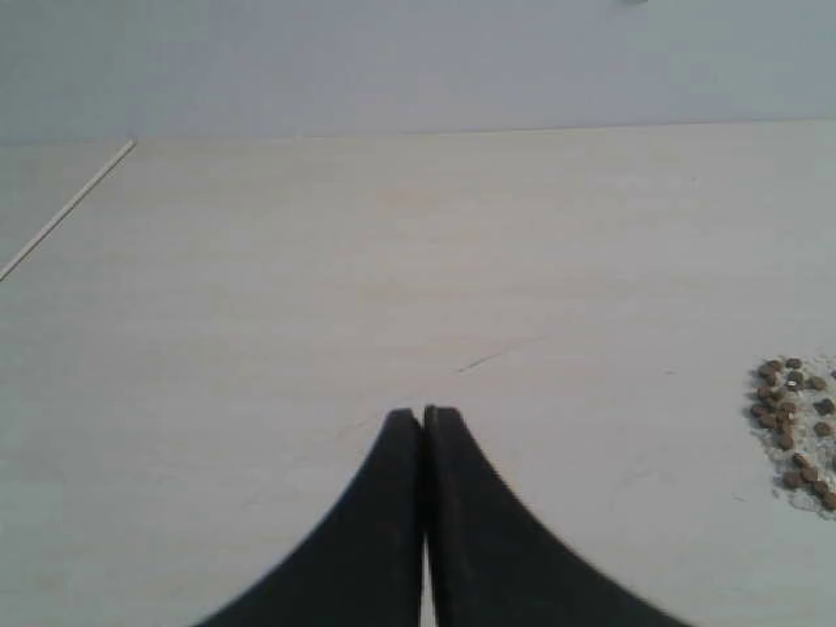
The side of the gripper that the beans seen at 787,440 is on is the right.
The fingertips would come level with the beans seen at 787,440 after a forward move of 0.174 m.
